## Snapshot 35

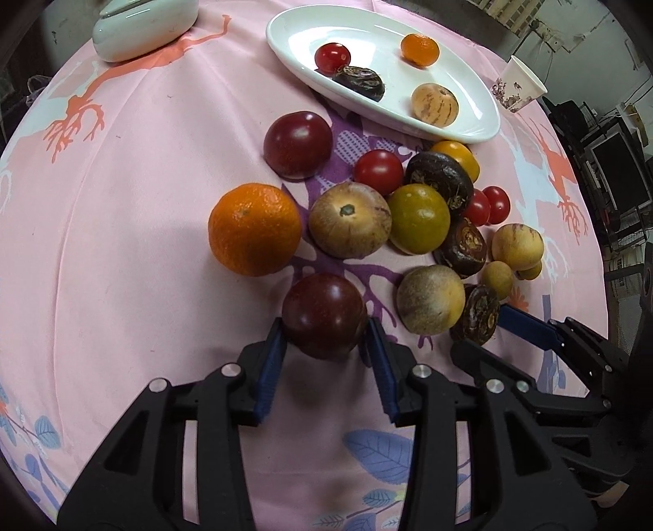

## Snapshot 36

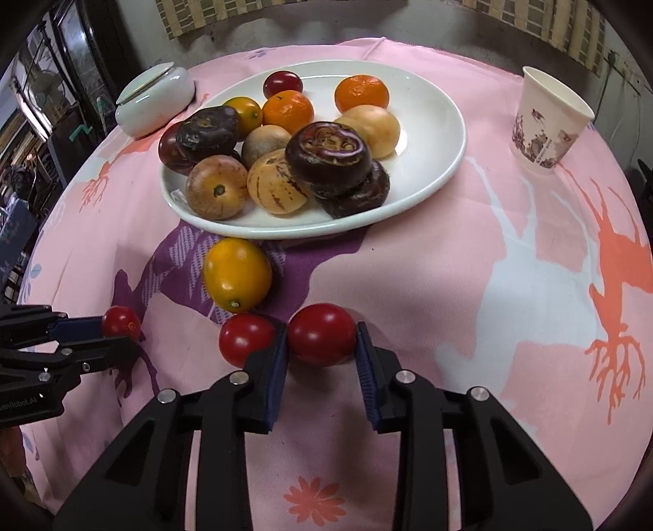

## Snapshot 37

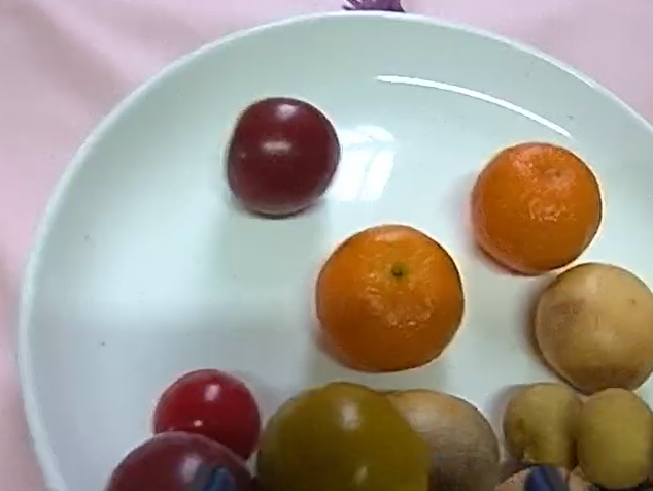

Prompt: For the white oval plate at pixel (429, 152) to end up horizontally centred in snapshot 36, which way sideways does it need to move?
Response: left

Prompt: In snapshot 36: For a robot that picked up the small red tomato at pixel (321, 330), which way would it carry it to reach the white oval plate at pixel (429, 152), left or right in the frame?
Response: right

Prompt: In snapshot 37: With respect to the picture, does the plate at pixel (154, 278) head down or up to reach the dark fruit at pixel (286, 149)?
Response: up

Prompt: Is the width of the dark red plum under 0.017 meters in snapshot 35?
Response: no

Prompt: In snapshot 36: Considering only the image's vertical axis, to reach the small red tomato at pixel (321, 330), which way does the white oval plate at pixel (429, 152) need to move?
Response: down

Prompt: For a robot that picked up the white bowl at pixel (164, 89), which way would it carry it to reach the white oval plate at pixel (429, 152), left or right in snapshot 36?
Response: right

